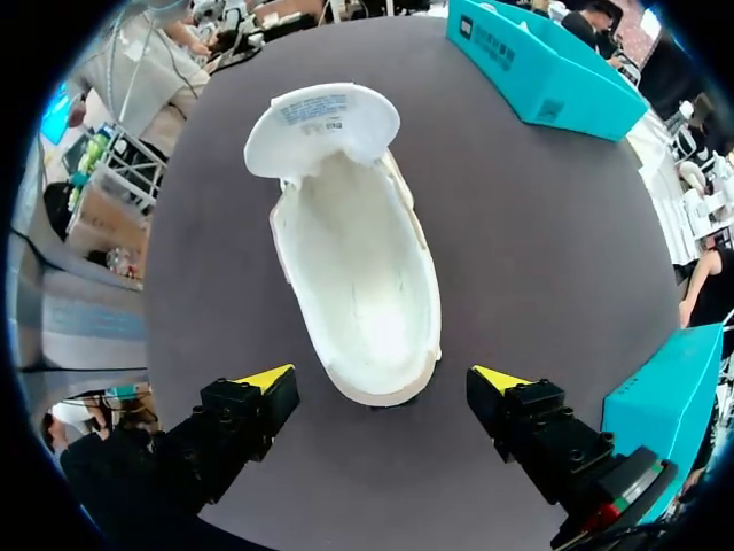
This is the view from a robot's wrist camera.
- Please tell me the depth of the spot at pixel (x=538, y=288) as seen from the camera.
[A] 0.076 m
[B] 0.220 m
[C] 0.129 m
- [B]
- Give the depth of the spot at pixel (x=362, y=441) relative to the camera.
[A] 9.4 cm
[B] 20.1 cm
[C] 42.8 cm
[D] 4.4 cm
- [B]
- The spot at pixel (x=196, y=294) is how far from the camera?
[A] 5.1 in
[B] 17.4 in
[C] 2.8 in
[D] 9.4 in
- [D]
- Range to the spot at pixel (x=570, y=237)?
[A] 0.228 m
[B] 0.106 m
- [A]
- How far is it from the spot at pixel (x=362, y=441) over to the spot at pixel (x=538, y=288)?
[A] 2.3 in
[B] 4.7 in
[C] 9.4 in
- [C]
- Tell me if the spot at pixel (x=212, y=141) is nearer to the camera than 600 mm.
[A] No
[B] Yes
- [B]
